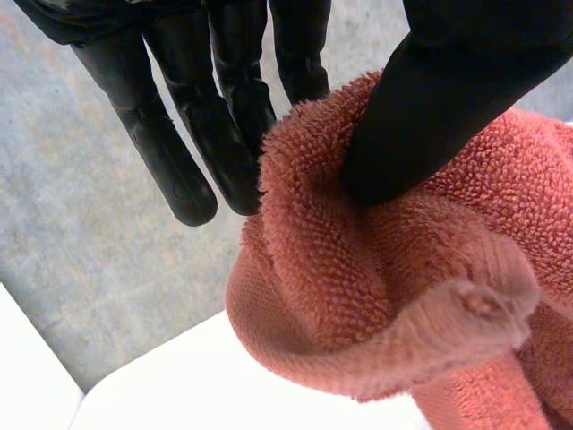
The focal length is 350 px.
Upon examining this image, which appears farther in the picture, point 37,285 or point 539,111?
point 539,111

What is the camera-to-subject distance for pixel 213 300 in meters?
0.702

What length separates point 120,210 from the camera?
2.069ft

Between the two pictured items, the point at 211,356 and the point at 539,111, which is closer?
the point at 211,356

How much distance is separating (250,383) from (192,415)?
8.1 centimetres

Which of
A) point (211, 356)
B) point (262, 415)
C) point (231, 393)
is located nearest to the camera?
point (262, 415)

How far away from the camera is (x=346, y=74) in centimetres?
70.9

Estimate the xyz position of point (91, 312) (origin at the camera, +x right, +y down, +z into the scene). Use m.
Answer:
(-0.361, 0.174, 0.643)

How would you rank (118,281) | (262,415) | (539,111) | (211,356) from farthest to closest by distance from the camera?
(539,111), (118,281), (211,356), (262,415)

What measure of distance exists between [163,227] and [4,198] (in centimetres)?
25.6

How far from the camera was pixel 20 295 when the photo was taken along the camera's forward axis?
0.606 meters

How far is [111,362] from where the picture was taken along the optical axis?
66.6 cm

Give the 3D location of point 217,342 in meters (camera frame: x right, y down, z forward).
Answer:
(-0.119, 0.212, 0.596)

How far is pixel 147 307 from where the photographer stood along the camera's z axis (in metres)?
0.669

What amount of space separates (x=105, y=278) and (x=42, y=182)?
196 millimetres

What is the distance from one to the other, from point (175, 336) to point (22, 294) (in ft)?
0.901

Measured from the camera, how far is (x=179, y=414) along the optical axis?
45.5cm

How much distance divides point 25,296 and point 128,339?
190mm

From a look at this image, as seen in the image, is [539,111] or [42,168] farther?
[539,111]

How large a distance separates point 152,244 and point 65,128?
0.244 meters

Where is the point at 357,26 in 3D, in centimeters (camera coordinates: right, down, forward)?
(14.1, -38.4, 70.0)

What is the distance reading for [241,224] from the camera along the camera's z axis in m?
0.692

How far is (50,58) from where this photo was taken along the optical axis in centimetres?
56.9
